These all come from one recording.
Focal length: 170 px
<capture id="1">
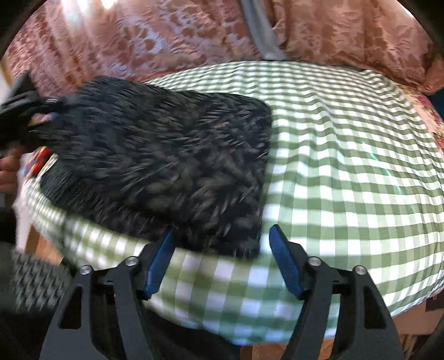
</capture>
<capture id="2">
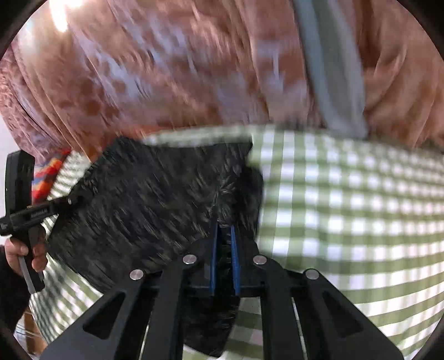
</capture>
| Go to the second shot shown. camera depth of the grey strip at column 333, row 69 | 12.1 cm |
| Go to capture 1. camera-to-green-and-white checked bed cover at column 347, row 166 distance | 17.7 cm |
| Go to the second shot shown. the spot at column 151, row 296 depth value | 6.0 cm |
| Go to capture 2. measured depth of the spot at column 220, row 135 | 26.6 cm |
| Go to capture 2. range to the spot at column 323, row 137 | 19.8 cm |
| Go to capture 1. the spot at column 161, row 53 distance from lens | 41.8 cm |
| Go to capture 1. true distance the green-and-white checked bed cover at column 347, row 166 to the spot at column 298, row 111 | 12.8 cm |
